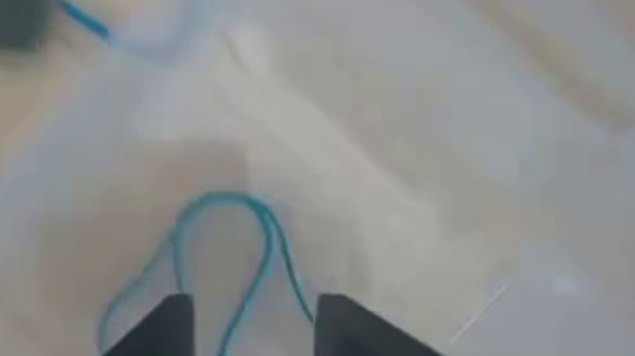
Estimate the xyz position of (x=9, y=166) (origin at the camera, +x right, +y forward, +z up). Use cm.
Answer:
(-9.3, 19.9, 0.4)

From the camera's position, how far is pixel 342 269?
0.218 meters

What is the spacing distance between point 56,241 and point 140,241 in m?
0.026

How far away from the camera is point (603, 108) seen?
0.237 meters

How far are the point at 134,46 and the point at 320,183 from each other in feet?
0.230

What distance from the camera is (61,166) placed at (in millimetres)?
201

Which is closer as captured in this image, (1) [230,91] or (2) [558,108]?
(1) [230,91]

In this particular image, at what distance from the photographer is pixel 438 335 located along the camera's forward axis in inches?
8.87

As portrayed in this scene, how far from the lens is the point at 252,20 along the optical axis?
21.4cm

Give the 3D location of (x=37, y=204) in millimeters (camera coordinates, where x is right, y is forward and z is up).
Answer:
(-84, 200, -8)

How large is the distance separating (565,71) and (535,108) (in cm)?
1.4

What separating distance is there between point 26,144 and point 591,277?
0.179 m

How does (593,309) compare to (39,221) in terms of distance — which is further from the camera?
(593,309)

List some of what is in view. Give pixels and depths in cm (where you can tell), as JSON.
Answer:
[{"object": "blue rubber band", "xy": [239, 294]}, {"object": "bin", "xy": [520, 260], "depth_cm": 23.1}]

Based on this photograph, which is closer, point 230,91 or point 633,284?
point 230,91

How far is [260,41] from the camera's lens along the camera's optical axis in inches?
8.44

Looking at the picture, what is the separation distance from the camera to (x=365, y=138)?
0.220 metres

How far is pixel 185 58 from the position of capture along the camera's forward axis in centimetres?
21.0
